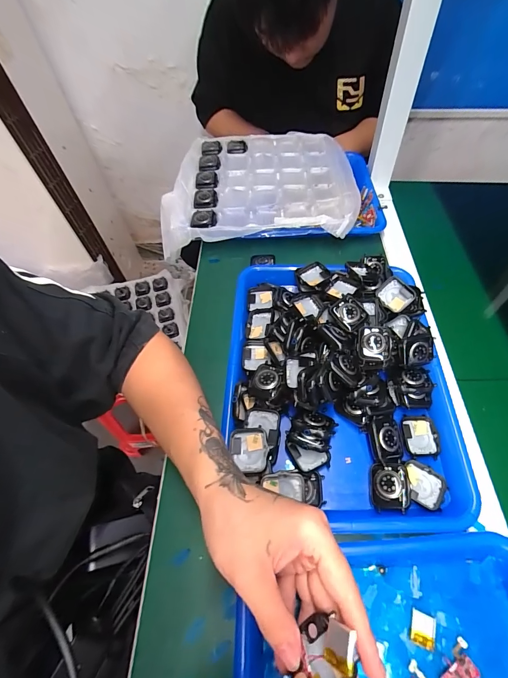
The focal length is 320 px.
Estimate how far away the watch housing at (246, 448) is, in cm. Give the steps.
Edge pixels: (249, 428), (249, 474)
Real span ≈ 4.6 cm
Span in pixels = 474 − 428 = 46 px
Distance = focal length × real span ÷ span in pixels = 320 × 4.6 ÷ 46 = 32.0 cm
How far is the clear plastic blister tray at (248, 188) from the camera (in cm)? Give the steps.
Edge pixels: (160, 208), (356, 182)
Real span ≈ 35.6 cm
Span in pixels = √((356 − 160)² + (208 − 182)²) = 198 px
Distance = focal length × real span ÷ span in pixels = 320 × 35.6 ÷ 198 = 57.5 cm
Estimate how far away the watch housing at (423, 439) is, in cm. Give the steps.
Edge pixels: (420, 416), (420, 456)
Real span ≈ 4.4 cm
Span in pixels = 456 − 416 = 40 px
Distance = focal length × real span ÷ span in pixels = 320 × 4.4 ÷ 40 = 35.2 cm
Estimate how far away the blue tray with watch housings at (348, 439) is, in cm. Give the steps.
Edge pixels: (227, 360), (481, 505)
Real span ≈ 33.9 cm
Span in pixels = √((481 − 227)² + (505 − 360)²) = 292 px
Distance = focal length × real span ÷ span in pixels = 320 × 33.9 ÷ 292 = 37.2 cm
